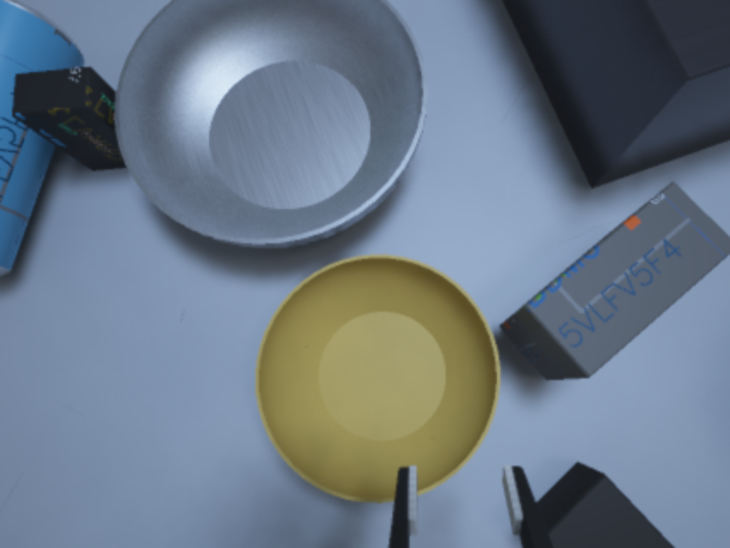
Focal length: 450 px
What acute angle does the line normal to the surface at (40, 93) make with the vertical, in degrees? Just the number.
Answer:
0
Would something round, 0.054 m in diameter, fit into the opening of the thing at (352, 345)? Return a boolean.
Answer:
True
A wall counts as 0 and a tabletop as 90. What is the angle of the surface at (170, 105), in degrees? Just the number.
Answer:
50
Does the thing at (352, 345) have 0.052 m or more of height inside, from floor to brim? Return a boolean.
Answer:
False
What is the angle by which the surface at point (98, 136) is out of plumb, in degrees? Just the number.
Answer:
0
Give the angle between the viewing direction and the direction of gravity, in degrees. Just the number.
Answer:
16
